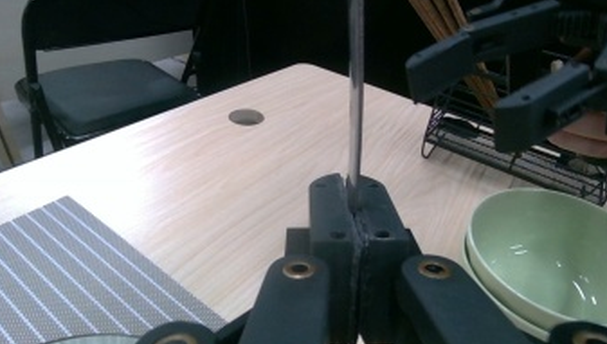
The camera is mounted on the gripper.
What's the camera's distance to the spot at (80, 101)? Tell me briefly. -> Estimated at 39.5 inches.
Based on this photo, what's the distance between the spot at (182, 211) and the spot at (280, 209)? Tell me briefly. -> That's roughly 3.7 inches.
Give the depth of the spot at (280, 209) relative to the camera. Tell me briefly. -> About 15.6 inches.
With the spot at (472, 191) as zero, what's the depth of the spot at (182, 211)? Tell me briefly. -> Just about -3.1 inches.
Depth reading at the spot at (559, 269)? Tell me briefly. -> Close to 12.0 inches.
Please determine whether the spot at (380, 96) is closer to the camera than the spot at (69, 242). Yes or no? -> No
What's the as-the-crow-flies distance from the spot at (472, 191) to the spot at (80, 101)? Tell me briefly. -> Around 38.0 inches.
